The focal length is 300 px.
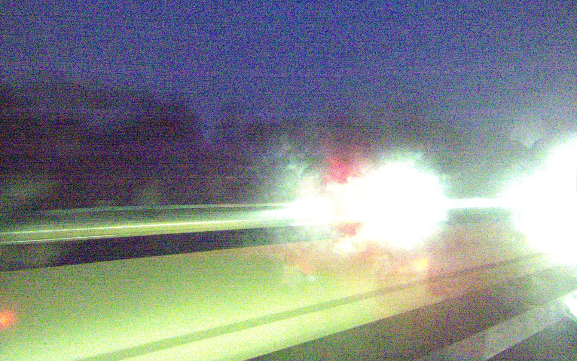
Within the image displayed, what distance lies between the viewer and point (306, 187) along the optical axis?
134 feet

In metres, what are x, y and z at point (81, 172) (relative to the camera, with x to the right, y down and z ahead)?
(-22.80, -1.03, 32.31)

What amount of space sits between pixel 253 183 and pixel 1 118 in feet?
84.7

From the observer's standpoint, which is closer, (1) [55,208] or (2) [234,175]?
(1) [55,208]

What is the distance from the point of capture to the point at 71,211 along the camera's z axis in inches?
921

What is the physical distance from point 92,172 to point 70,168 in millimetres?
2032

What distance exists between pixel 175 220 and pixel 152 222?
1320 millimetres

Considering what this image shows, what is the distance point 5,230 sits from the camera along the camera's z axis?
43.1 feet

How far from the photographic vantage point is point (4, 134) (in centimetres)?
2859

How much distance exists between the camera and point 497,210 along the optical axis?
944cm

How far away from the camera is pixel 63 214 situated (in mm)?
23090

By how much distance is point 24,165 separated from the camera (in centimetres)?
2909

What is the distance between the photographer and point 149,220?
16.0 meters

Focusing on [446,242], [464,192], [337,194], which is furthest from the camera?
[464,192]

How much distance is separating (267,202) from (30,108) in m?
26.5

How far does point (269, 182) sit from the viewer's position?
39.7 metres

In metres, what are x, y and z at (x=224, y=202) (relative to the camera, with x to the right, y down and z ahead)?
(-6.70, 1.89, 29.73)

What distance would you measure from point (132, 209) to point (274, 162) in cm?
2340

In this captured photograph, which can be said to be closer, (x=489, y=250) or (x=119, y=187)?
(x=489, y=250)

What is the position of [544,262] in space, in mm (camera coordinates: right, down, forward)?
(4779, 1439, 5580)

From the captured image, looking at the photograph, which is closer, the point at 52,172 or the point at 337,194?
the point at 52,172

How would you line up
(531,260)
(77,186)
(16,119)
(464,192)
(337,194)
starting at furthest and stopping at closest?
(464,192)
(337,194)
(16,119)
(77,186)
(531,260)

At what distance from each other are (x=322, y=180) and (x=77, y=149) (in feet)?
102
